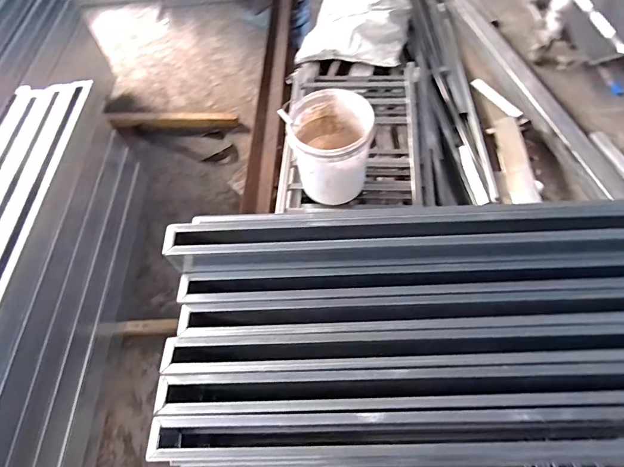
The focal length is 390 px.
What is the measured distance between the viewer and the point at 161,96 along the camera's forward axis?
2278 millimetres

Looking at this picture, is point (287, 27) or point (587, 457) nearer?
point (587, 457)

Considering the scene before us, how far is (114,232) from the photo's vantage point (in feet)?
5.015

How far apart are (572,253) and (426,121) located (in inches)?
42.95

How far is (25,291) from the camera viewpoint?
108.2cm

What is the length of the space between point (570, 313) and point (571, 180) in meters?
1.035

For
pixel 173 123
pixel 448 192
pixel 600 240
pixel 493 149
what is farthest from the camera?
pixel 173 123

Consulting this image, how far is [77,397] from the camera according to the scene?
126.8 cm

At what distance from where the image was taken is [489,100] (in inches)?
78.76

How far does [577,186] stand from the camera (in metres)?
1.755

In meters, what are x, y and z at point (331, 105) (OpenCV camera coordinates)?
(0.077, -0.495, 1.484)

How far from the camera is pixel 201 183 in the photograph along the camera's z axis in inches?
75.87

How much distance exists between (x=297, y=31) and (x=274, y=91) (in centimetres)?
68.4

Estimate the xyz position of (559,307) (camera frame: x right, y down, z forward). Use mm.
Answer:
(655, 195, 1022)

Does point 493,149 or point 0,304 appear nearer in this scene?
point 0,304

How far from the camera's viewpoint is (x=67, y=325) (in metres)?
1.246

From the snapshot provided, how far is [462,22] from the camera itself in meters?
2.311

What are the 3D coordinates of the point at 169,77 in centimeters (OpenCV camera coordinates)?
(-87.7, -95.7, 236.6)

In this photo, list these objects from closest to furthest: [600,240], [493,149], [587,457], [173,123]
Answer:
1. [600,240]
2. [587,457]
3. [493,149]
4. [173,123]

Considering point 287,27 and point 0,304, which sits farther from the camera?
point 287,27

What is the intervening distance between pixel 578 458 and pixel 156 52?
292.2 centimetres

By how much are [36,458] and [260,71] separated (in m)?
2.054

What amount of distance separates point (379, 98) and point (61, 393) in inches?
72.06
